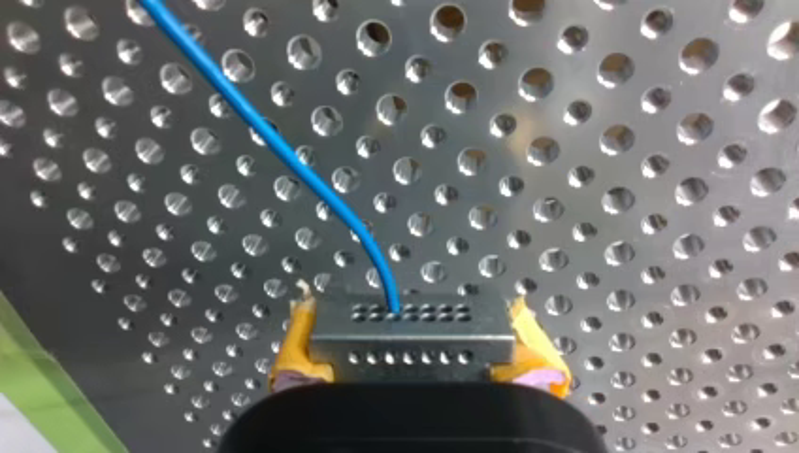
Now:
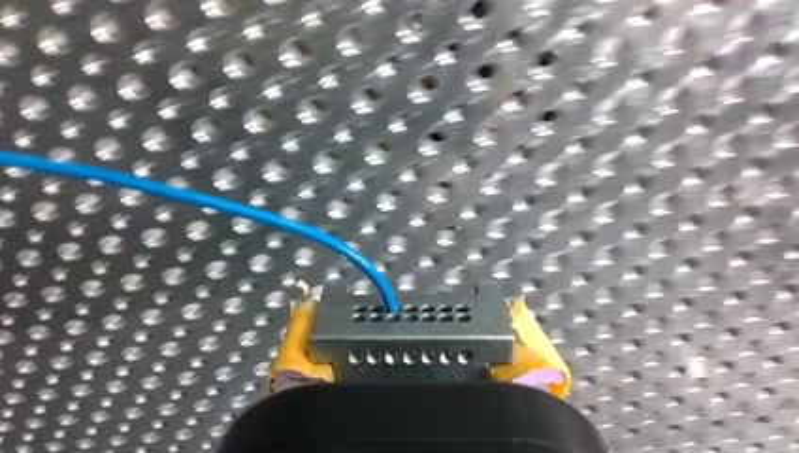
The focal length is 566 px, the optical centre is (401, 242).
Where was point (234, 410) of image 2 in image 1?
[661, 212]
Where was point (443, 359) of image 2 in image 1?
moved
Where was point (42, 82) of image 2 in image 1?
out of view
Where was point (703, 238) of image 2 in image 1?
out of view
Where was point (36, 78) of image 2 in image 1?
out of view
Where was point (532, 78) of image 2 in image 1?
out of view
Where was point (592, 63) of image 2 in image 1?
out of view
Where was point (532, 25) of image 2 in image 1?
out of view
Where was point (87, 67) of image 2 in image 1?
out of view
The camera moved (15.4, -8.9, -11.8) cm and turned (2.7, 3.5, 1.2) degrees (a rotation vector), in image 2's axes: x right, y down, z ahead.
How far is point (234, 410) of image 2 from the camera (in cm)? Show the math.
Same point in image 1: (661, 212)
Lens distortion: small
With the camera's turn undone = (661, 212) rotated by (-2.7, -3.5, -1.2) degrees = (619, 234)
Disparity in x = 619 − 234 = 385 px
Pixels from centre = 619 − 401 = 218 px
Depth = (focal length × move right − pixels from centre × move ahead) ÷ disparity = (566 × 15.4 − 218 × (-11.8)) ÷ 385 = (8716.4 − (-2572.4)) ÷ 385 = 11288.8 ÷ 385 = 29.3 cm
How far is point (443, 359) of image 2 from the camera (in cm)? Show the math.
Same point in image 1: it moved, so can't triangulate
Estimated depth ≈ 11.6 cm
